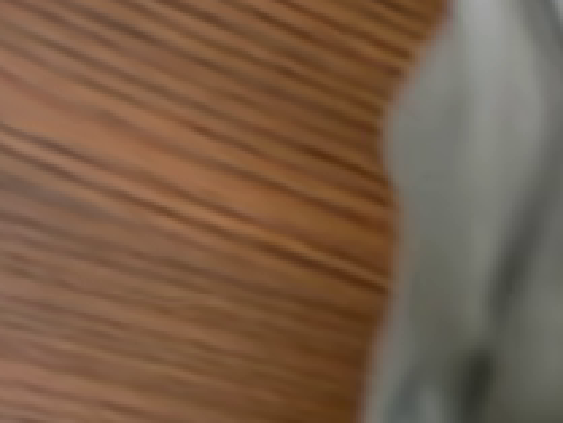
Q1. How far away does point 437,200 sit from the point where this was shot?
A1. Depth: 12.7 centimeters.

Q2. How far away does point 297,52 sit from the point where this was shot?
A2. Depth: 12.5 centimeters.

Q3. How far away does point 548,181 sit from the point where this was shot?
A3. Depth: 12.6 centimeters.

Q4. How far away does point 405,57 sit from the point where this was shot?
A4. Depth: 12.5 centimeters.

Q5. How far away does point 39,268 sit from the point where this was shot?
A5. Depth: 12.8 centimeters.

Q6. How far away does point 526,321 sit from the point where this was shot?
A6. Depth: 12.8 centimeters.

